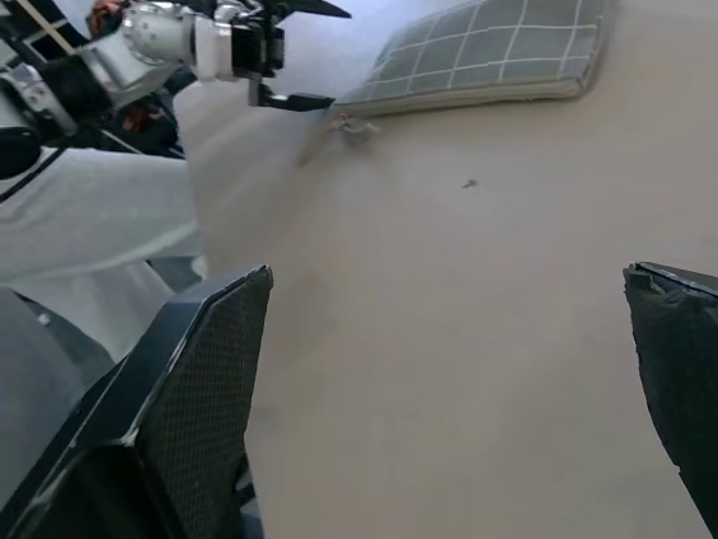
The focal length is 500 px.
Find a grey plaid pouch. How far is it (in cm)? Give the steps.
Position in the image: (524, 42)
Opposite edges: (354, 115), (604, 15)
Span in the image = sqrt((604 - 354)**2 + (115 - 15)**2) = 269 px
Real span ~ 20.6 cm
Distance = focal length * real span / span in the image = 500 * 20.6 / 269 = 38.3 cm
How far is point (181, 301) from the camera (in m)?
0.078
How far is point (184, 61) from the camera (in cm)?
41.8
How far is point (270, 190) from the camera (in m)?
0.421
